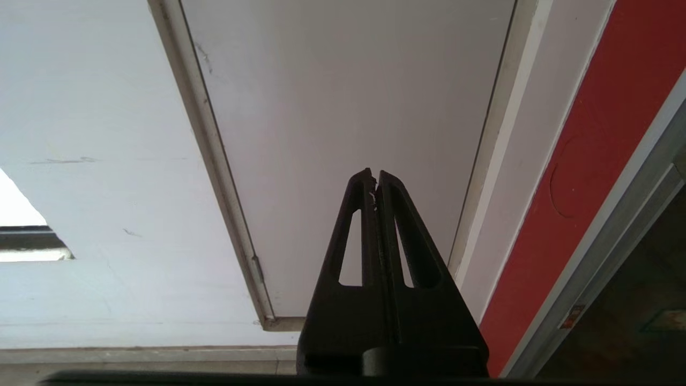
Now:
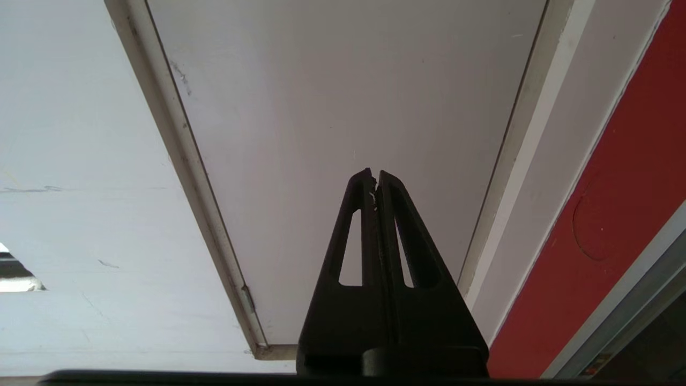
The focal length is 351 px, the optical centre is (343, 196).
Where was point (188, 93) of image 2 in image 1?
[210, 71]
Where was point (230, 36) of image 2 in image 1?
[247, 20]
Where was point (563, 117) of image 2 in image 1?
[537, 91]
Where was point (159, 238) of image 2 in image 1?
[179, 207]
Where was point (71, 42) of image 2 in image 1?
[112, 26]
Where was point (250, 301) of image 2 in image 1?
[259, 271]
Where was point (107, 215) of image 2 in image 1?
[134, 185]
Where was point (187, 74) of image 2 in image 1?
[209, 54]
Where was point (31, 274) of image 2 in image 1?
[62, 245]
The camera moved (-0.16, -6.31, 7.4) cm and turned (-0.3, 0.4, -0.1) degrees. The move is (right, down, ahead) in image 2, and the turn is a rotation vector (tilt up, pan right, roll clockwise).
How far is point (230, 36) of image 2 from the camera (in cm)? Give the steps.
Match in image 1: (247, 20)
Lens distortion: small
Corrected for the turn = (247, 20) rotated by (0.3, -0.4, 0.1) degrees = (244, 17)
Disparity in y = 17 - 36 = -19 px
Pixels from centre = 17 - 196 = -179 px
Depth = (focal length · move down - pixels from centre · move ahead) / disparity = (351 · (-6.31) - (-179) · 7.4) / (-19) = (-2214.81 - (-1324.6)) / (-19) = -890.21 / (-19) = 46.9 cm
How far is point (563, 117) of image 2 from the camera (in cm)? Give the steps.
Match in image 1: (537, 91)
Lens distortion: small
Corrected for the turn = (537, 91) rotated by (0.3, -0.4, 0.1) degrees = (534, 90)
Disparity in x = 534 - 563 = -29 px
Pixels from centre = 534 - 343 = 191 px
Depth = (focal length · move right - pixels from centre · move ahead) / disparity = (351 · (-0.16) - 191 · 7.4) / (-29) = (-56.16 - 1413.4) / (-29) = -1469.56 / (-29) = 50.7 cm
